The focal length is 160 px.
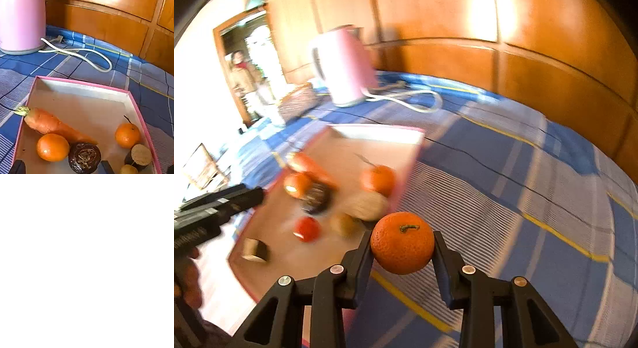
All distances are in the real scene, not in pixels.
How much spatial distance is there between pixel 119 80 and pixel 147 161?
24.5cm

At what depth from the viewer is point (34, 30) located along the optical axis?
0.412m

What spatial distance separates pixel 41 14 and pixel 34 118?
33.6cm

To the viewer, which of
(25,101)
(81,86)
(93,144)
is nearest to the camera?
(93,144)

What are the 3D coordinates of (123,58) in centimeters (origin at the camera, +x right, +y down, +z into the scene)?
(12.9, -10.5, 55.7)

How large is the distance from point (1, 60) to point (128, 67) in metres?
0.370

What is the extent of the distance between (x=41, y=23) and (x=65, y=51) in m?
0.129

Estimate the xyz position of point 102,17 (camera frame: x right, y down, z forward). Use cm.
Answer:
(6.2, -24.3, 52.4)

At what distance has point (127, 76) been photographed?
44.0cm

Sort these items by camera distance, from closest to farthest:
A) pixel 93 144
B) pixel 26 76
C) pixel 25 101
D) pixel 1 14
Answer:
pixel 93 144
pixel 25 101
pixel 26 76
pixel 1 14

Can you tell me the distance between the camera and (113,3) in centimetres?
49.0

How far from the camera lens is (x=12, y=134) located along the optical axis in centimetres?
20.3

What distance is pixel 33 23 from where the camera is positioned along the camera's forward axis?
400 mm

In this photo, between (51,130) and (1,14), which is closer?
(51,130)

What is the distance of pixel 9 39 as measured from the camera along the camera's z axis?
15.59 inches

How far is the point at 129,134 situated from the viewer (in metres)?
0.223

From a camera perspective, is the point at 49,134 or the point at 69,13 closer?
the point at 49,134

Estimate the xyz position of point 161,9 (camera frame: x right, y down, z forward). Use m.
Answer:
(0.256, -0.272, 0.456)

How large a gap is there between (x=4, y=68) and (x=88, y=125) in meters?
0.248

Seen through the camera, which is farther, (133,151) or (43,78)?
(43,78)

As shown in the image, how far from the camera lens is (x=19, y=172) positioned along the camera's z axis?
0.087 m

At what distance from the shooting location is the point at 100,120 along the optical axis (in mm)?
271

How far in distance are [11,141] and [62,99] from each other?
0.406 ft
